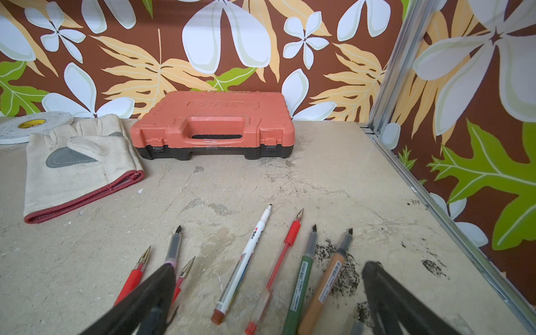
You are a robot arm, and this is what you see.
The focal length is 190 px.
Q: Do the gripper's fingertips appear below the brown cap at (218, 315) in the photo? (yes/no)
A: No.
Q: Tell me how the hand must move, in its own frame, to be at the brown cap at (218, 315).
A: Left by 4.2 cm / down by 8.8 cm / forward by 2.7 cm.
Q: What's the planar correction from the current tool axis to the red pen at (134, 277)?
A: Left by 12.7 cm / down by 8.0 cm.
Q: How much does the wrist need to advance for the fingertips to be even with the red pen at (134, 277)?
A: 5.3 cm.
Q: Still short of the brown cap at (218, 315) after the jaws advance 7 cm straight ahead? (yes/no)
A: No.
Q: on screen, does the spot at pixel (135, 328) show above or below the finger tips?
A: Below.
